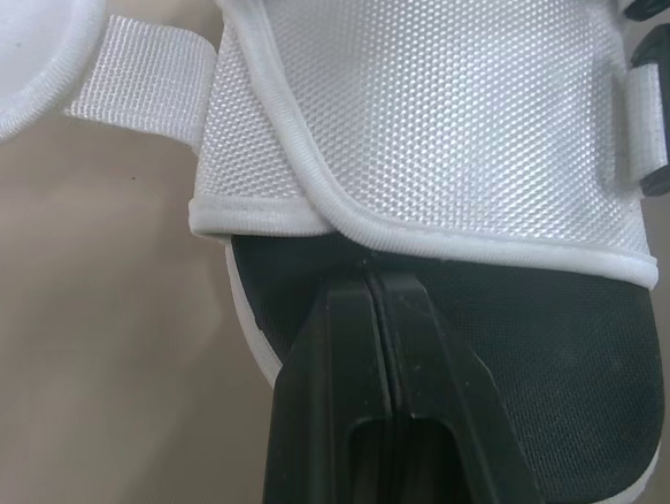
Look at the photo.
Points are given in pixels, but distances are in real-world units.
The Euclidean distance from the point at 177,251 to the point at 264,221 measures four centimetres.
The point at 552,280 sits nine centimetres from the camera.
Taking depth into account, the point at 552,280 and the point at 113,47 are eleven centimetres apart.
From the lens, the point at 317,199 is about nine centimetres away.
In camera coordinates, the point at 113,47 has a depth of ten centimetres.
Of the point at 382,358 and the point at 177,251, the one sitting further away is the point at 177,251.
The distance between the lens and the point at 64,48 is nine centimetres.
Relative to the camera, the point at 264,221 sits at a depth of nine centimetres.
